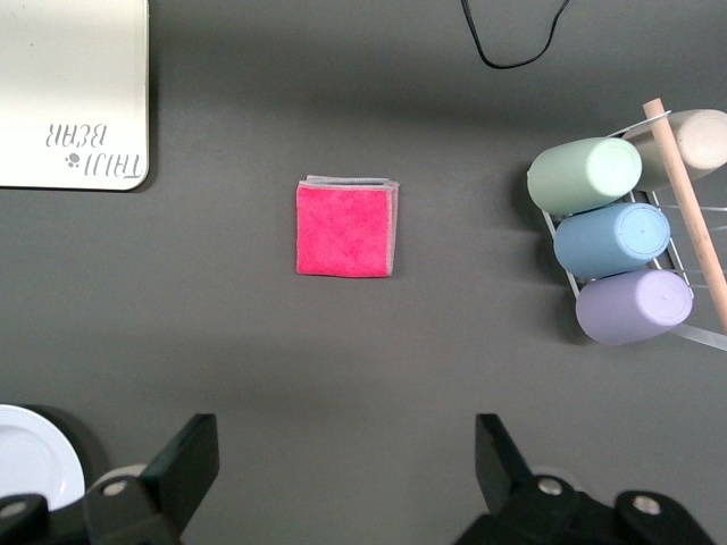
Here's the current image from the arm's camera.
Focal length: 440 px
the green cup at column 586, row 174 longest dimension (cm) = 11.8
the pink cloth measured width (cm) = 12.2
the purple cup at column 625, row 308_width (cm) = 6.5
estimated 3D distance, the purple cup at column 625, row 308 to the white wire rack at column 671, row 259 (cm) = 17.6
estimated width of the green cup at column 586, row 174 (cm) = 6.6
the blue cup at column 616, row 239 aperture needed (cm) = 6.4
